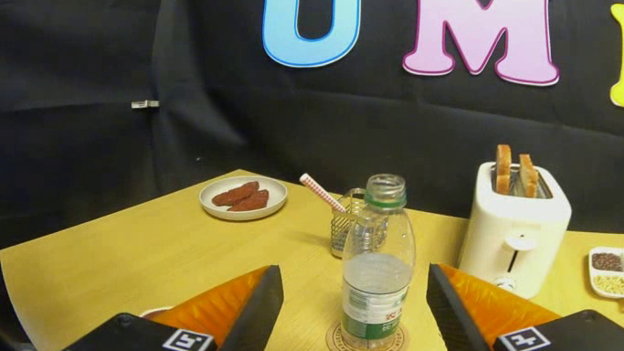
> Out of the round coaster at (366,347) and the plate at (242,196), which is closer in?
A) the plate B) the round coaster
B) the round coaster
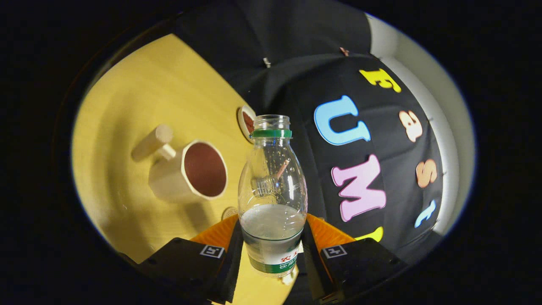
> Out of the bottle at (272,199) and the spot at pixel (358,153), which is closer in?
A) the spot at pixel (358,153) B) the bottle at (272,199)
B) the bottle at (272,199)
